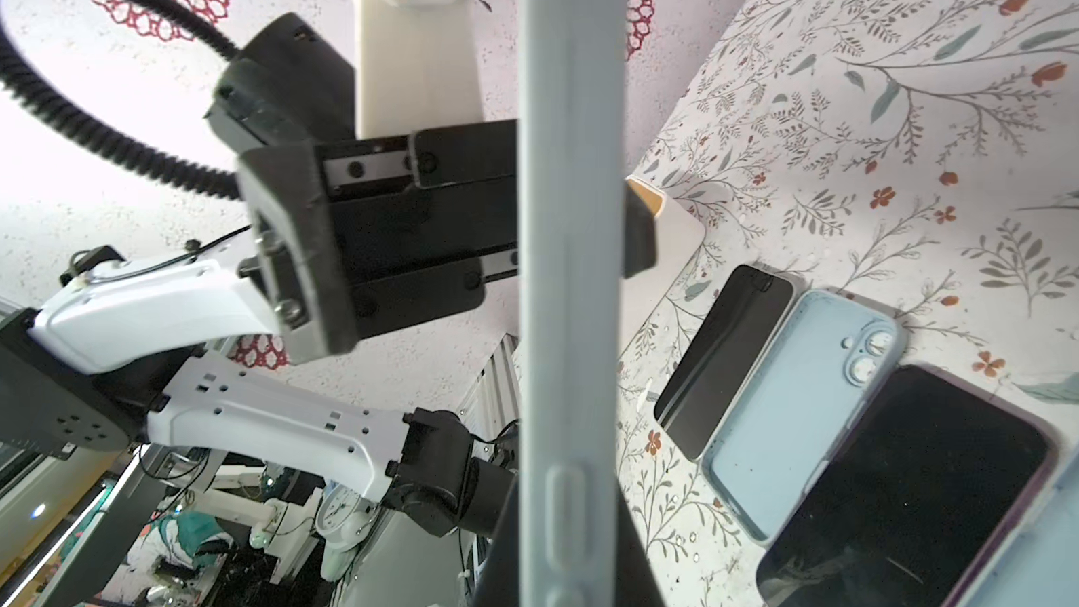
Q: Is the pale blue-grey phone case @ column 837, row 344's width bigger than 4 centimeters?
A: yes
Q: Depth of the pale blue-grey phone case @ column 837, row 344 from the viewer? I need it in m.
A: ~0.297 meters
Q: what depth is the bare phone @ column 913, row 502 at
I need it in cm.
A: ~22.3 centimeters
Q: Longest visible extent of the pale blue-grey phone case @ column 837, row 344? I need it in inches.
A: ~5.9 inches
